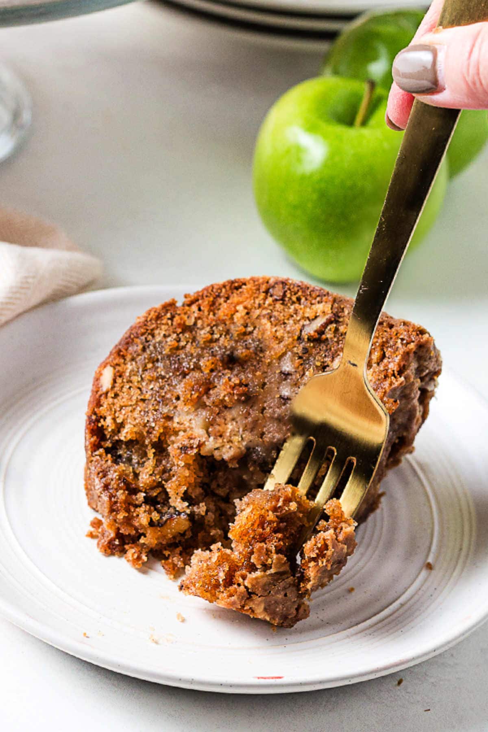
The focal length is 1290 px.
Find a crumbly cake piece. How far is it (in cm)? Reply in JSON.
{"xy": [225, 409], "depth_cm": 33.9}
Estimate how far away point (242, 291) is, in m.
0.358
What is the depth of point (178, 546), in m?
0.335
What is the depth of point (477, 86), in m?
0.284
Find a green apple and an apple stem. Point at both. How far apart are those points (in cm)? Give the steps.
Green apple: pixel (329, 175), depth: about 42.9 cm
Apple stem: pixel (365, 103), depth: about 43.9 cm
Gap in the image plane: about 2.9 cm
Depth gap = 43.9 - 42.9 = 1.0 cm
Straight-line distance = sqrt(gap in the image plane^2 + depth gap^2) = sqrt(2.9^2 + 1.0^2) = 3.1 cm
